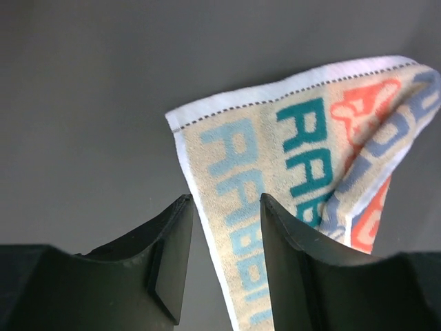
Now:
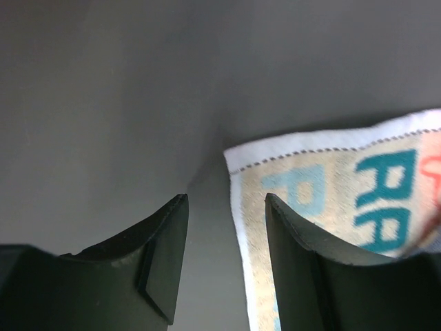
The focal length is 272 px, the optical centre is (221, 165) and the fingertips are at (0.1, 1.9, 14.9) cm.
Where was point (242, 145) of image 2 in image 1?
[179, 107]
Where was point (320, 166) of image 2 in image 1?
[247, 119]
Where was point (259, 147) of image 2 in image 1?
[194, 108]
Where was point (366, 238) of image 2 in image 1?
[300, 179]
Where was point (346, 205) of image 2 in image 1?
[275, 150]
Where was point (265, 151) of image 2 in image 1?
[199, 110]
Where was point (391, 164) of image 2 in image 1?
[305, 112]
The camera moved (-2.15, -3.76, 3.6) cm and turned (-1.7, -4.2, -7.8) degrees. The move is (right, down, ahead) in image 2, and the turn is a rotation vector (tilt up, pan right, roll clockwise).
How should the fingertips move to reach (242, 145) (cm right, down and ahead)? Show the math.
In image 1: (179, 107)
Lens distortion: small
Without the rotation = (179, 107) rotated by (1.7, 4.2, 7.8) degrees = (208, 95)
Parallax in y = 95 - 145 = -50 px
Pixels from centre = 95 - 165 = -70 px
Depth = (focal length * move down - pixels from centre * move ahead) / parallax = (272 * (-3.76) - (-70) * 3.6) / (-50) = (-1022.72 - (-252)) / (-50) = -770.72 / (-50) = 15.4 cm
Right of the camera = (x - centre x) * depth / focal length = (242 - 221) * 15.4 / 272 = 1.2 cm
Down from the camera = (y - centre y) * depth / focal length = (145 - 165) * 15.4 / 272 = -1.1 cm
From the fingertips = (right, down, depth) - fingertips = (1.2, -1.1, 15.4) - (0.1, 1.9, 14.9) = (1.1, -3.0, 0.5) cm
Between the fingers? no
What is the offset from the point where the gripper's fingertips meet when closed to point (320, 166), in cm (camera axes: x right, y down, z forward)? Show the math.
In image 1: (247, 119)
Lens distortion: small
Without the rotation = (247, 119) rotated by (1.7, 4.2, 7.8) degrees = (274, 116)
Parallax in y = 116 - 166 = -50 px
Pixels from centre = 116 - 165 = -49 px
Depth = (focal length * move down - pixels from centre * move ahead) / parallax = (272 * (-3.76) - (-49) * 3.6) / (-50) = (-1022.72 - (-176.4)) / (-50) = -846.32 / (-50) = 16.9 cm
Right of the camera = (x - centre x) * depth / focal length = (320 - 221) * 16.9 / 272 = 6.2 cm
Down from the camera = (y - centre y) * depth / focal length = (166 - 165) * 16.9 / 272 = 0.1 cm
From the fingertips = (right, down, depth) - fingertips = (6.2, 0.1, 16.9) - (0.1, 1.9, 14.9) = (6.1, -1.8, 2.0) cm
Between the fingers? no
